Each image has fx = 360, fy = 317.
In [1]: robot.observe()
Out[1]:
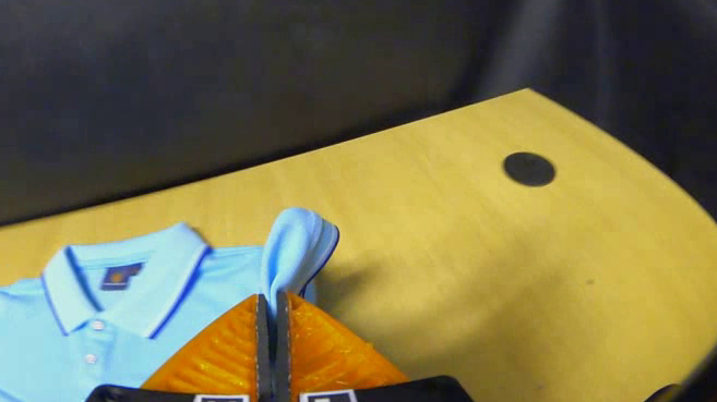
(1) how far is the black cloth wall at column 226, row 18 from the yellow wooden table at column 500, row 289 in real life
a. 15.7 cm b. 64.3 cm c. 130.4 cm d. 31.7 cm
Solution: d
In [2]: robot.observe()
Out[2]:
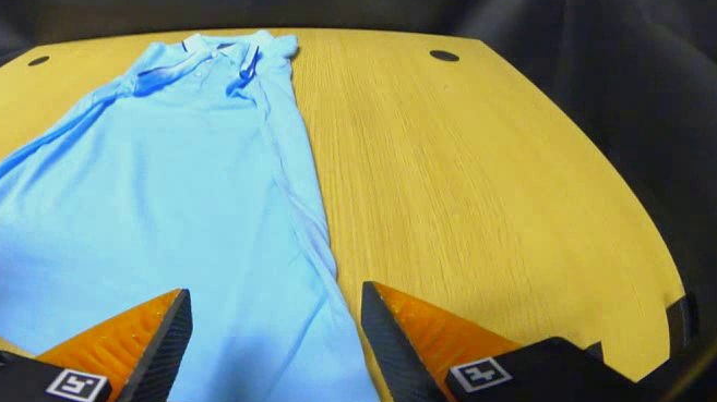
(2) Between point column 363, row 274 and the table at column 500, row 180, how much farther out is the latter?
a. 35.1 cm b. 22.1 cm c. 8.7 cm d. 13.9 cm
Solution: c
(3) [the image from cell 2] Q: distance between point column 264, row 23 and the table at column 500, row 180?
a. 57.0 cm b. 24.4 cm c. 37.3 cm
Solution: a
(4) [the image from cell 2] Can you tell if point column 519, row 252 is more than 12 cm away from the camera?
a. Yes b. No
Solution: a
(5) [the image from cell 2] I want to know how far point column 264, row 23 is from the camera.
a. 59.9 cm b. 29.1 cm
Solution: a
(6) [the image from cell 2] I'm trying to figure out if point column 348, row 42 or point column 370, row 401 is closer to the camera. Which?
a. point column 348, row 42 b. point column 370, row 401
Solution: b
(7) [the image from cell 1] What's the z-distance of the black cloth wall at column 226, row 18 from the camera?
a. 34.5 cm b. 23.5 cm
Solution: b
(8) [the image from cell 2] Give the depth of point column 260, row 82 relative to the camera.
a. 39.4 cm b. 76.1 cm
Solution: a
